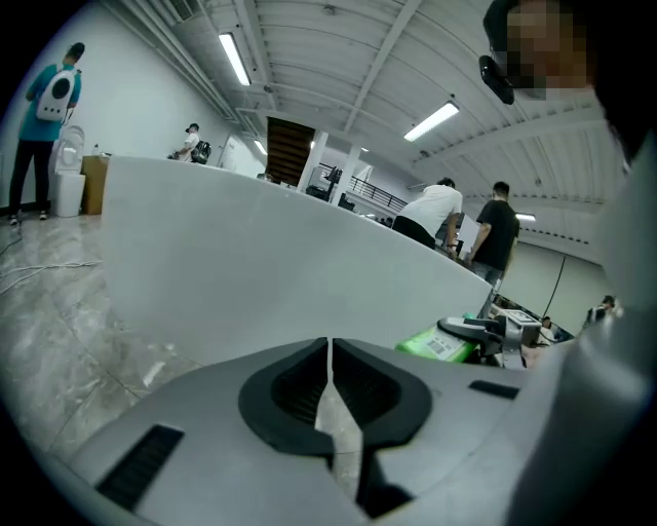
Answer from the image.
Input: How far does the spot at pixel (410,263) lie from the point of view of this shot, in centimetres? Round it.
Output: The spot at pixel (410,263) sits about 34 cm away.
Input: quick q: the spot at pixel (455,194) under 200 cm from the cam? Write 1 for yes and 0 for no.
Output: 1
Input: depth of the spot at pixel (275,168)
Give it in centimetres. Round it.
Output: Somewhere near 439 cm.
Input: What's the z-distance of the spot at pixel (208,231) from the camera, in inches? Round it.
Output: Somewhere near 11 in.
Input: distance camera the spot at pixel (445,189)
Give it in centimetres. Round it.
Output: Looks like 121 cm.
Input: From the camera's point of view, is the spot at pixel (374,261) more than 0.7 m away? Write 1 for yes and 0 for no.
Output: 0
